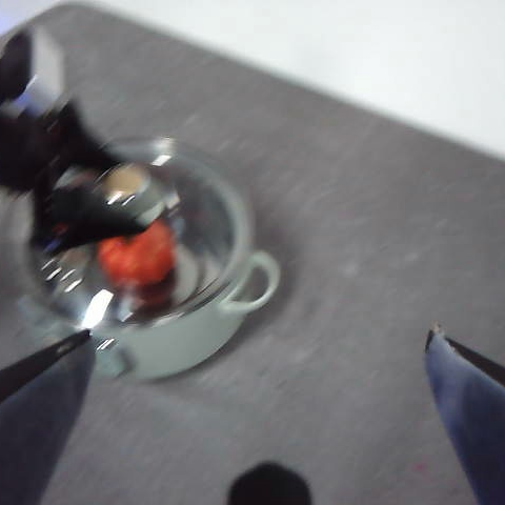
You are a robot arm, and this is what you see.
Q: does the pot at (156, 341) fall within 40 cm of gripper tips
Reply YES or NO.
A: YES
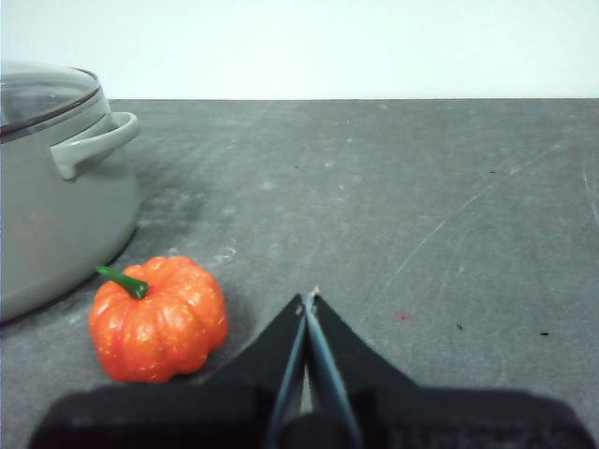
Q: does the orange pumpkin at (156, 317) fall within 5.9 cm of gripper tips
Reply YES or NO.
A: NO
